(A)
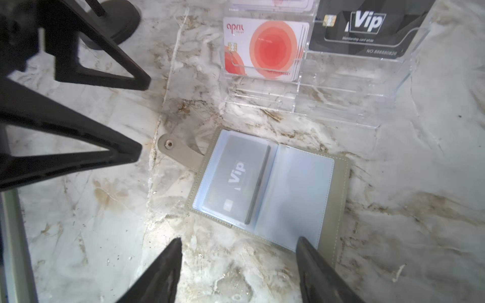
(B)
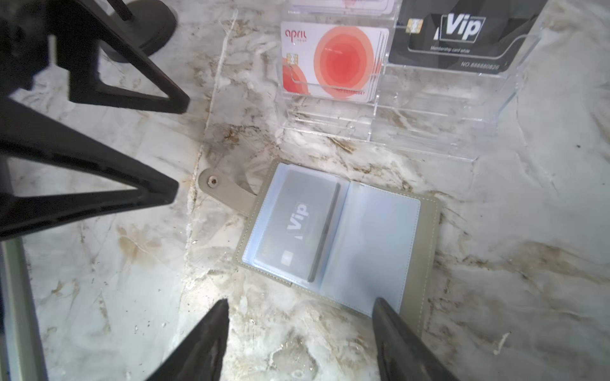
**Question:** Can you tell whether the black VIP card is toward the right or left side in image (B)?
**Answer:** right

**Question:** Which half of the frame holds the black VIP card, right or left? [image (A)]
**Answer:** right

